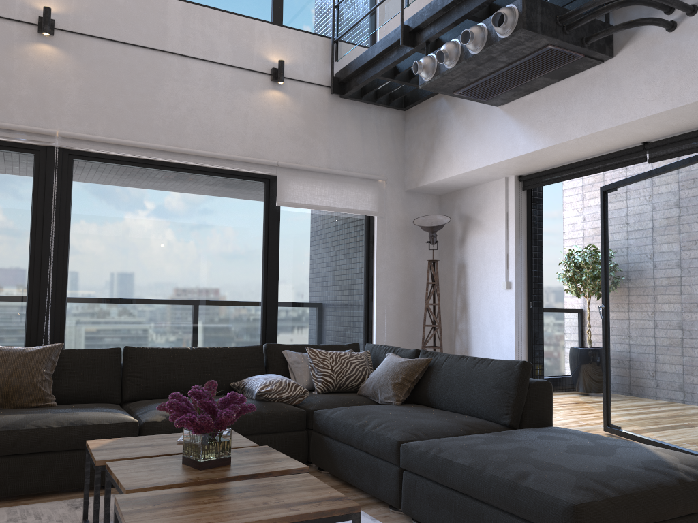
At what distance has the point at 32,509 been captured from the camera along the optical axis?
2780 millimetres

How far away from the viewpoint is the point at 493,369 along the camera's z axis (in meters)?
3.32

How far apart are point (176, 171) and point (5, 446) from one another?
7.84ft

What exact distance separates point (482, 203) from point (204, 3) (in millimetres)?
2784

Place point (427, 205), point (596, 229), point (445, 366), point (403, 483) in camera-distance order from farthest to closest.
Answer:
point (596, 229) > point (427, 205) > point (445, 366) > point (403, 483)

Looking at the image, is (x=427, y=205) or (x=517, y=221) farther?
(x=427, y=205)

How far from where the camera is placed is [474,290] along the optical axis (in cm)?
521

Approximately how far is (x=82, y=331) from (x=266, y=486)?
2.80m

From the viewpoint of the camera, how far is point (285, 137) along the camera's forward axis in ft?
16.4

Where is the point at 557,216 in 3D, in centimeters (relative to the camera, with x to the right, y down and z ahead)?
(1448, -374, 4188)

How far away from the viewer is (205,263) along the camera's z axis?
185 inches

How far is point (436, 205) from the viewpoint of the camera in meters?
5.69

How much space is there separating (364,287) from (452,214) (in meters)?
1.06

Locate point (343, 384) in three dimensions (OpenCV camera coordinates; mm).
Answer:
(-35, 772, 4104)

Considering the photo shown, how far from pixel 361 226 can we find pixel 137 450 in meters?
3.28

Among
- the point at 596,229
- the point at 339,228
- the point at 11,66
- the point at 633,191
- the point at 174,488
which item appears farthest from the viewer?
the point at 596,229

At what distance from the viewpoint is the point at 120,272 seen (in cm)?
440

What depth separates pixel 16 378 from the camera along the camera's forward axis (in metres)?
3.36

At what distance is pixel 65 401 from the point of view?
362 cm

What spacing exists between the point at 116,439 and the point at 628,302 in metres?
3.88

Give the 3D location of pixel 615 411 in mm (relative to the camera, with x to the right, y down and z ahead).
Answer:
(2154, 1141, 4891)

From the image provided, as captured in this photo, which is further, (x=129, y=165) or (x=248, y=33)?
(x=248, y=33)

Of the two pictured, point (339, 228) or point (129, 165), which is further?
point (339, 228)
